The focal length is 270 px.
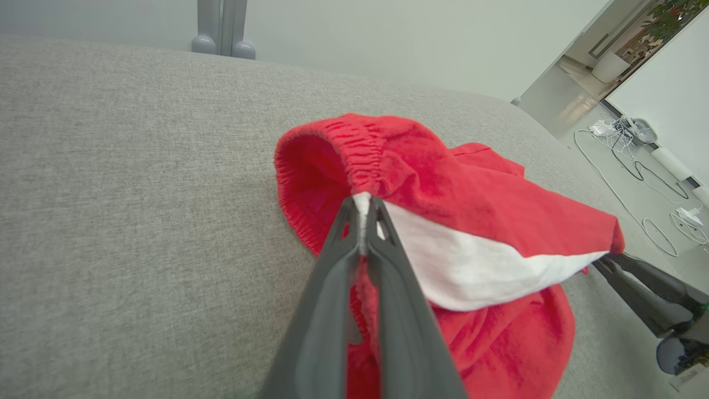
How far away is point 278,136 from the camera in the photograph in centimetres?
19.0

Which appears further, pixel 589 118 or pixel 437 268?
pixel 589 118

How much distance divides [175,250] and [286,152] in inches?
2.65

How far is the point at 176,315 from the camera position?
0.106 metres

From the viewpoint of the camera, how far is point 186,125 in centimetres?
16.7

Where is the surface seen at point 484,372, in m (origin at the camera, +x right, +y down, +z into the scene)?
(0.064, 0.090, 0.130)

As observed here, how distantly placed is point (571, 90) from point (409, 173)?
3766 mm

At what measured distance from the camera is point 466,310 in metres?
0.120

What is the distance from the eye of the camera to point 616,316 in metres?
0.226

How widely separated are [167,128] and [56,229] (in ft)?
0.250

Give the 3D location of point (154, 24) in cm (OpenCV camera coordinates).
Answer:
(-32.3, -26.8, 42.1)

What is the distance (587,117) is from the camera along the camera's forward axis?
240.4 cm

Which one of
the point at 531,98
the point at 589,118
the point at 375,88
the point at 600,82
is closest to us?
the point at 375,88

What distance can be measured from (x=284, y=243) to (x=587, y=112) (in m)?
3.360

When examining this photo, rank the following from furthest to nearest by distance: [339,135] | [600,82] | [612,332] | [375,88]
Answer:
[600,82] → [375,88] → [612,332] → [339,135]

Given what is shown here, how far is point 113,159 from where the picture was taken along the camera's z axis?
0.135 m

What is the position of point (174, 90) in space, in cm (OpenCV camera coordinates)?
(-12.5, -7.0, 18.5)

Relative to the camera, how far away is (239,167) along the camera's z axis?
0.161 m

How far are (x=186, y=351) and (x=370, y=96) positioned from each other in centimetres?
26.1

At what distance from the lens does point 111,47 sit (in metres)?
0.190

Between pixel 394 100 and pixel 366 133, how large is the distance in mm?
216

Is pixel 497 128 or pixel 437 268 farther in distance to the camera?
pixel 497 128

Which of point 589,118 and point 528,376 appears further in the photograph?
point 589,118
